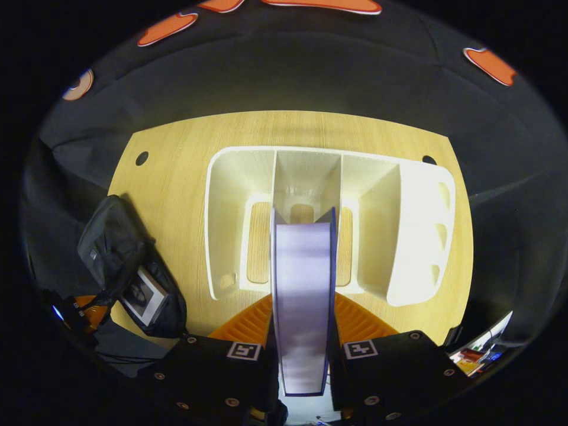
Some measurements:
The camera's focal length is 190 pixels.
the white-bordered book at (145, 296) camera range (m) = 0.314
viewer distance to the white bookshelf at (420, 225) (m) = 0.199
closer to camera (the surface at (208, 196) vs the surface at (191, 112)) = surface at (208, 196)
